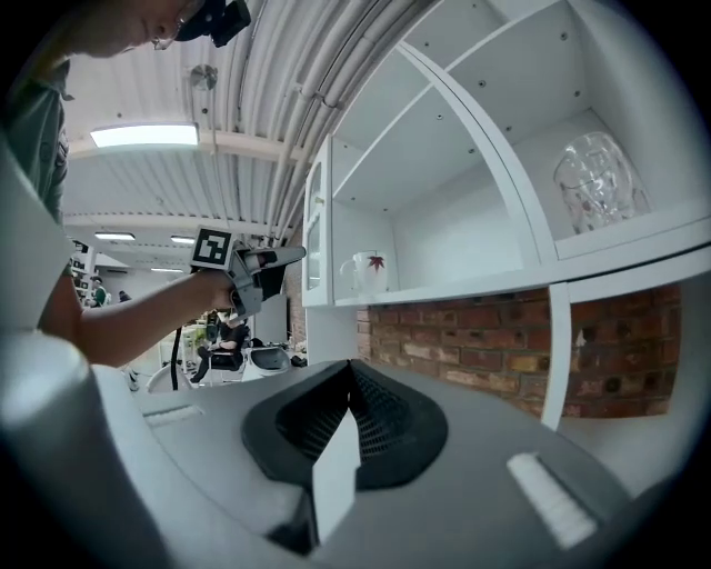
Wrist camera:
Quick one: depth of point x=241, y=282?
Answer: approximately 23.5 centimeters
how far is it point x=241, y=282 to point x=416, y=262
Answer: approximately 46.6 centimeters
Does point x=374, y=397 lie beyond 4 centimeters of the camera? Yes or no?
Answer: yes
